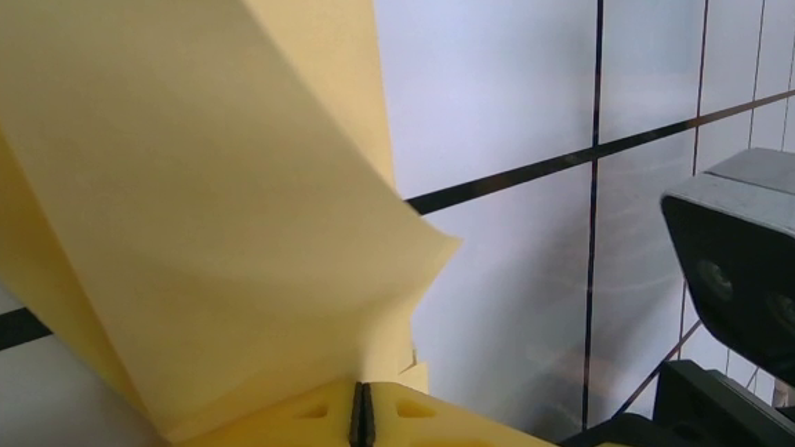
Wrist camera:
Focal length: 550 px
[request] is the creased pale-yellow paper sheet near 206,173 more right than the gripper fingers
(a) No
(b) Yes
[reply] a
